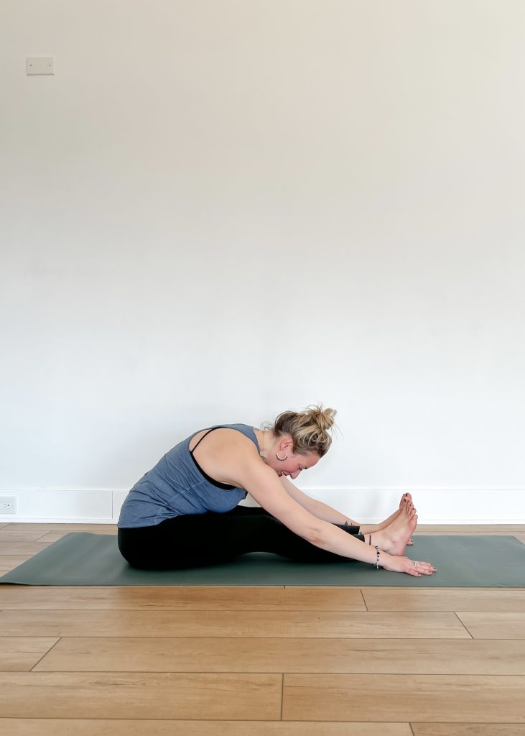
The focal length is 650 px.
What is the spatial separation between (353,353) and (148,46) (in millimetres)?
1939

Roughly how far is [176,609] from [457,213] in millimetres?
2433

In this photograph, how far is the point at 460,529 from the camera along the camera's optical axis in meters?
3.22

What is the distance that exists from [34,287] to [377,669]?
8.67 ft

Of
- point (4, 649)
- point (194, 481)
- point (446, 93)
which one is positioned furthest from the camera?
point (446, 93)

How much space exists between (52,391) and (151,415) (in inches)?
21.5

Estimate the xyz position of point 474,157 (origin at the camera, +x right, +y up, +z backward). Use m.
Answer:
(1.11, 1.10, -3.40)

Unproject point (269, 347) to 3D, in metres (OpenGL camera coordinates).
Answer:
(0.04, 0.11, -3.41)

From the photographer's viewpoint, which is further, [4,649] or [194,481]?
[194,481]

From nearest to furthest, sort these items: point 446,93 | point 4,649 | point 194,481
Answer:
point 4,649 < point 194,481 < point 446,93

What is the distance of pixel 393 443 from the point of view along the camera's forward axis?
3400 millimetres

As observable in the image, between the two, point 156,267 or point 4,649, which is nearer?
point 4,649

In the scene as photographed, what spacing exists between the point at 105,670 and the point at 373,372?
2137 mm

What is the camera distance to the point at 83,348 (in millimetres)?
3447

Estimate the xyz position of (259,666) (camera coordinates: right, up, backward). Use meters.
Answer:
(-0.01, -0.77, -1.68)

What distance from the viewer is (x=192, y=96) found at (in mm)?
3418

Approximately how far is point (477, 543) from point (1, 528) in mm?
2312

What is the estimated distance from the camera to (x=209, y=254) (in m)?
3.42

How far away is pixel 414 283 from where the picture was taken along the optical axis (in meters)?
3.41

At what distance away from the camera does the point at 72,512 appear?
11.2ft

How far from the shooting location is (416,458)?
340 centimetres

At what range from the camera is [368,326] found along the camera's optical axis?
11.2ft

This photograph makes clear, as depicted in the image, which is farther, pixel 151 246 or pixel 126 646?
pixel 151 246
